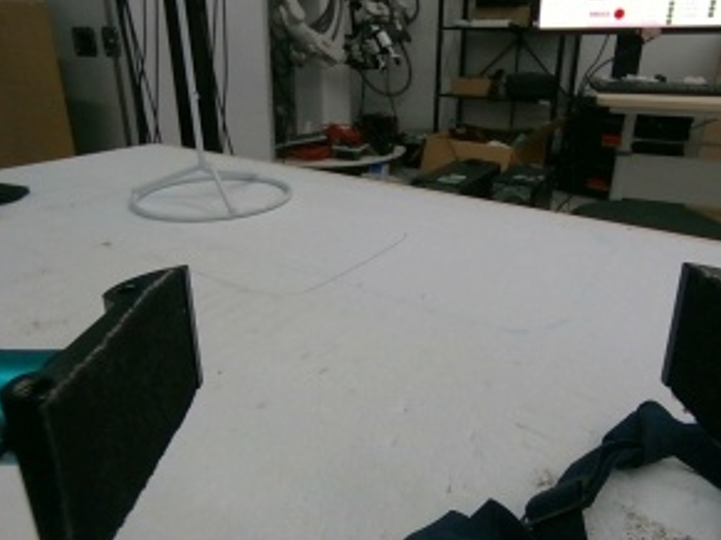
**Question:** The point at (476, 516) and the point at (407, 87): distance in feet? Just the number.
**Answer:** 11.3

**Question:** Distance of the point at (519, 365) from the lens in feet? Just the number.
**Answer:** 0.8

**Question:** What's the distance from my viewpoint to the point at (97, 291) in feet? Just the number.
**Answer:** 1.0

